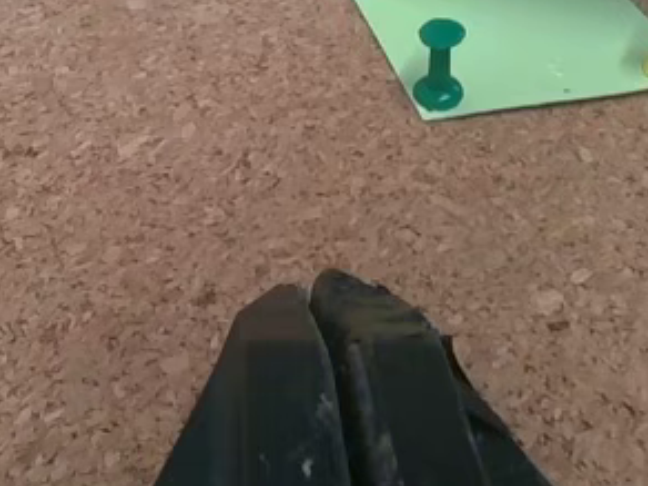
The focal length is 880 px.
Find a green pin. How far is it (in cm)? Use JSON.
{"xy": [438, 89], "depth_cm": 13.7}
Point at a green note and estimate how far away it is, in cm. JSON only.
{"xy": [558, 34], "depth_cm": 15.1}
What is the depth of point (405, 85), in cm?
14.0
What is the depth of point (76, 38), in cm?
14.5
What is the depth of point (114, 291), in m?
0.111
